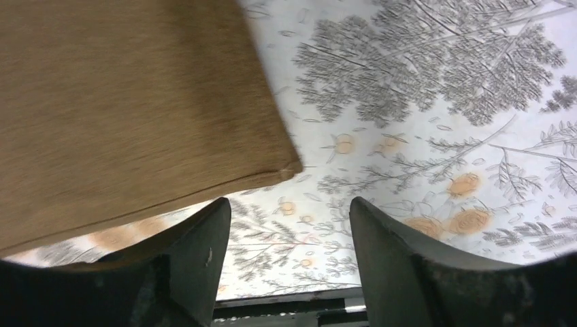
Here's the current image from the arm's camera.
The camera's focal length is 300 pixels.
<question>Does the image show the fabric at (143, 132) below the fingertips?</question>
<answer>no</answer>
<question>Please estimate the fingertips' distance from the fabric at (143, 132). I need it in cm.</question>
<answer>11</answer>
